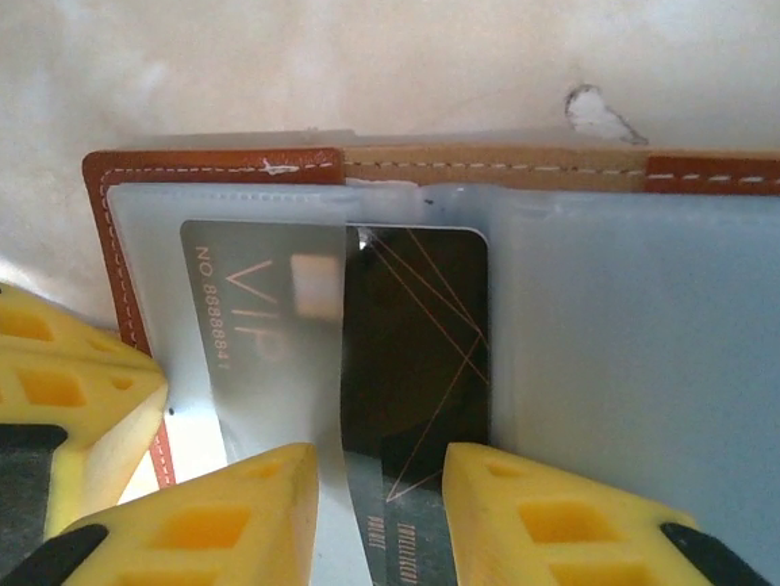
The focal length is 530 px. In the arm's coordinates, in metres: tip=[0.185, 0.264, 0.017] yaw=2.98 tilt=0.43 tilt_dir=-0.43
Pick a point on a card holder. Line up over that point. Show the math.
Card holder: pixel (206, 164)
Going straight down, the gripper lands at: (387, 464)
Offset right in the image ≈ -0.036 m
Offset up in the image ≈ 0.050 m
Image right, in the arm's axes = (cos(yaw), sin(yaw)) = (cos(2.98), sin(2.98)) = (-0.987, 0.161)
Image up, in the arm's axes = (-sin(yaw), cos(yaw)) = (-0.161, -0.987)
Move = offset right × image right + offset up × image up = -0.036 × (-0.987, 0.161) + 0.050 × (-0.161, -0.987) = (0.027, -0.055) m
New position = tip + move = (0.185, 0.264) + (0.027, -0.055) = (0.212, 0.209) m
Length of the move = √(0.027² + (-0.055)²) = 0.061 m
Already lined up (within 0.02 m)? 0.061 ≥ 0.02, so no
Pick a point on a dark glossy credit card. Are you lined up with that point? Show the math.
Dark glossy credit card: pixel (415, 341)
Going straight down, the gripper lands at: (387, 464)
Offset right in the image ≈ 0.005 m
Offset up in the image ≈ 0.025 m
Image right, in the arm's axes = (cos(yaw), sin(yaw)) = (cos(2.98), sin(2.98)) = (-0.987, 0.161)
Image up, in the arm's axes = (-sin(yaw), cos(yaw)) = (-0.161, -0.987)
Move = offset right × image right + offset up × image up = 0.005 × (-0.987, 0.161) + 0.025 × (-0.161, -0.987) = (-0.009, -0.024) m
New position = tip + move = (0.185, 0.264) + (-0.009, -0.024) = (0.176, 0.240) m
Length of the move = √((-0.009)² + (-0.024)²) = 0.026 m
Lined up (within 0.02 m)? 0.026 ≥ 0.02, so no
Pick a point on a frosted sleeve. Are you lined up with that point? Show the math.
Frosted sleeve: pixel (152, 228)
Going straight down, the gripper lands at: (387, 464)
Offset right in the image ≈ -0.049 m
Offset up in the image ≈ 0.038 m
Image right, in the arm's axes = (cos(yaw), sin(yaw)) = (cos(2.98), sin(2.98)) = (-0.987, 0.161)
Image up, in the arm's axes = (-sin(yaw), cos(yaw)) = (-0.161, -0.987)
Move = offset right × image right + offset up × image up = -0.049 × (-0.987, 0.161) + 0.038 × (-0.161, -0.987) = (0.042, -0.045) m
New position = tip + move = (0.185, 0.264) + (0.042, -0.045) = (0.227, 0.219) m
Length of the move = √(0.042² + (-0.045)²) = 0.062 m
Lined up (within 0.02 m)? 0.062 ≥ 0.02, so no
